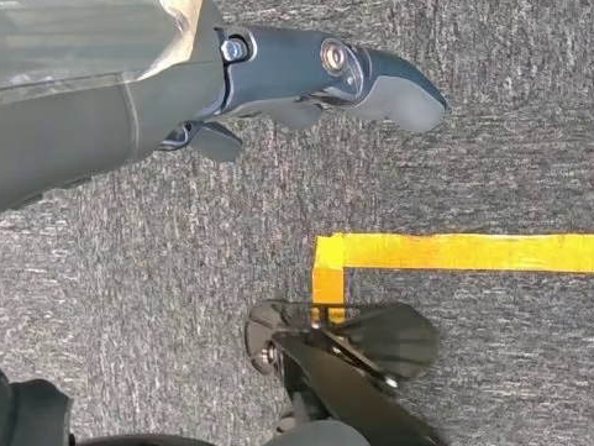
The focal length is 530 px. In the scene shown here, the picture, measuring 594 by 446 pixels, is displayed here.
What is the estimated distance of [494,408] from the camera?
0.510m

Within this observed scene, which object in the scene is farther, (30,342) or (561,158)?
(30,342)

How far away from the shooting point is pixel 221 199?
563 mm

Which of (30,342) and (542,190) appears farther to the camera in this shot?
(30,342)

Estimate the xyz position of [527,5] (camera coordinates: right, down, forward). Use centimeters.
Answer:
(19.9, -18.7, 45.9)

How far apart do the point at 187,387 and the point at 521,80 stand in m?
0.472

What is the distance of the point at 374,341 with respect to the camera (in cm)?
52.0

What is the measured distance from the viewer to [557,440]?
0.496 meters

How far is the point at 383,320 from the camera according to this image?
0.519m

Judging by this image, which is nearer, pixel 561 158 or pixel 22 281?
pixel 561 158

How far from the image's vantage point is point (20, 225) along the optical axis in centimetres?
64.0

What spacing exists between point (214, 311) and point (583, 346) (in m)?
0.372

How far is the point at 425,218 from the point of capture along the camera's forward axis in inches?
19.99

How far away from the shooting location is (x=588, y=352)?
18.86 inches

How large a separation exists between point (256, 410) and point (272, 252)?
0.182 meters

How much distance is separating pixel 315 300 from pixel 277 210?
10.1cm

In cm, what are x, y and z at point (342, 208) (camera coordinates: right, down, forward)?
(4.6, -1.4, 52.9)

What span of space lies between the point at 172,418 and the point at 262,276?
0.212 metres

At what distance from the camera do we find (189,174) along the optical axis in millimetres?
569

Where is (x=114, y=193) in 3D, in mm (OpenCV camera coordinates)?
(-203, -32, 598)

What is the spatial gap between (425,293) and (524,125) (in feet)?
0.588
